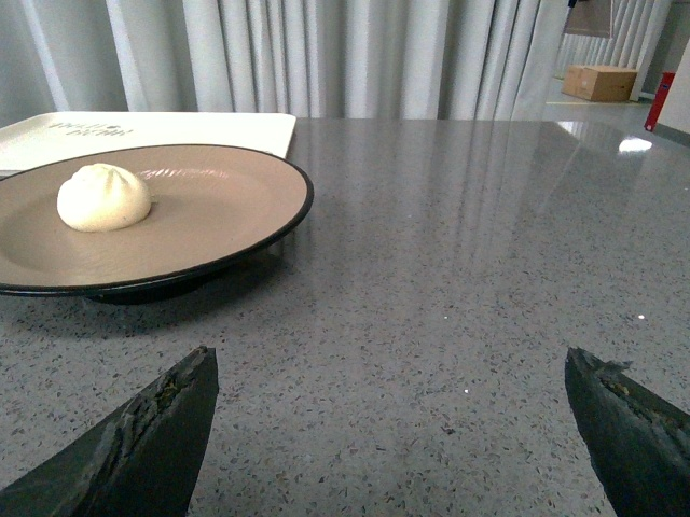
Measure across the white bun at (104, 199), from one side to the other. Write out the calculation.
True size: about 4.6 cm
Edges: (104, 164), (104, 231)
Apparent size = 231 - 164 = 67 px
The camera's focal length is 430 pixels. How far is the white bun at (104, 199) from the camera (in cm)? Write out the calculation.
Distance from the camera = focal length * true size / apparent size = 430 * 4.6 / 67 = 29.5 cm
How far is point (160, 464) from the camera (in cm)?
7.5
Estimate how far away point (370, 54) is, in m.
0.662
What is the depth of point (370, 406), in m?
0.194
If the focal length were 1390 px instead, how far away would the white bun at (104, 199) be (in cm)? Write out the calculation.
Distance from the camera = focal length * true size / apparent size = 1390 * 4.6 / 67 = 95.4 cm
